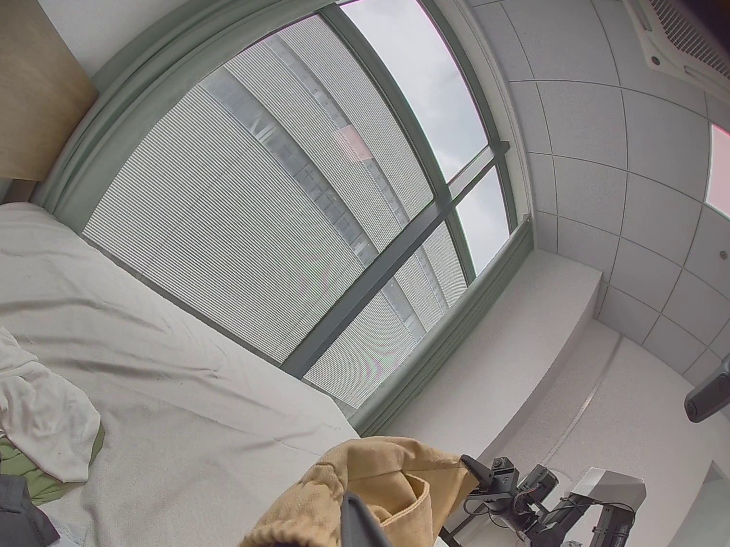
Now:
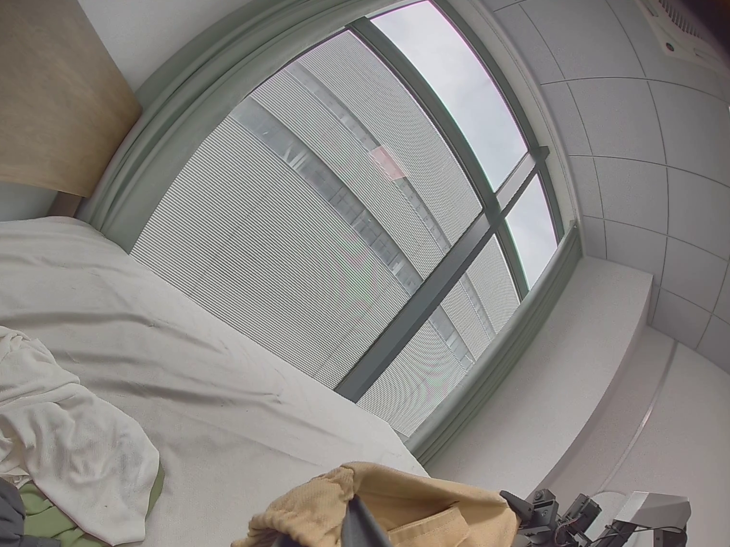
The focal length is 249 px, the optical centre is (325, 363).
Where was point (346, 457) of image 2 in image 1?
[276, 426]
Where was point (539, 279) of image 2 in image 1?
[488, 267]
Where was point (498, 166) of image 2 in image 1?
[455, 158]
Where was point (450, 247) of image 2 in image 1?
[401, 231]
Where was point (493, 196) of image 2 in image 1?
[445, 186]
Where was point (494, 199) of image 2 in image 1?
[445, 189]
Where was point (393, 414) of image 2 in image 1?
[341, 387]
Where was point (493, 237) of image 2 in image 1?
[442, 224]
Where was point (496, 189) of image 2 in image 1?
[449, 179]
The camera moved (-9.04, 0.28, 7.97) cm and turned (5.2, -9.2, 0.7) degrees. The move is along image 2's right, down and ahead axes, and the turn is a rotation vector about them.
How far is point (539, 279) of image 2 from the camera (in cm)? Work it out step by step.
In image 1: (488, 267)
Lens distortion: too large to triangulate
Estimated depth ~ 161.7 cm
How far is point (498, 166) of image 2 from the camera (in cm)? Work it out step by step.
In image 1: (455, 158)
Lens distortion: too large to triangulate
Estimated depth ~ 126.8 cm
